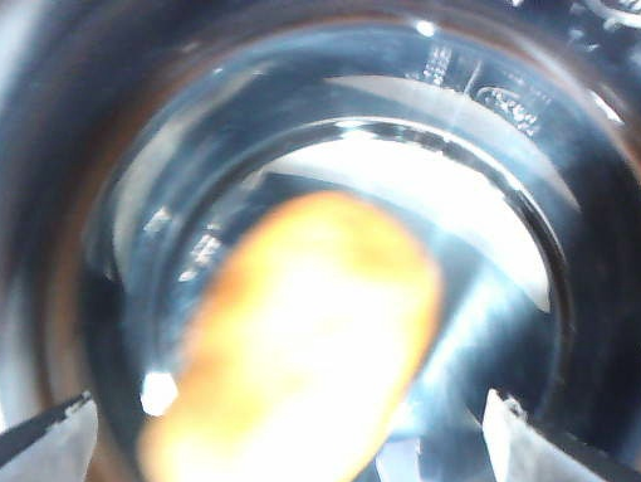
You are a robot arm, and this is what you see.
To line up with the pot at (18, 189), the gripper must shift left.
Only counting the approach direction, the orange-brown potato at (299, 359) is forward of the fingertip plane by 1.3 inches.
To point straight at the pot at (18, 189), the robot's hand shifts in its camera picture up.
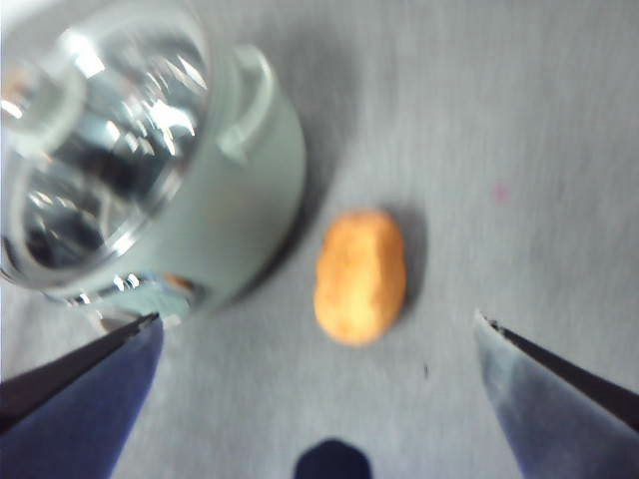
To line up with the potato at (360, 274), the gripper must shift right.
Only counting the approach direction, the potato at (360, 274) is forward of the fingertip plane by 5.6 inches.
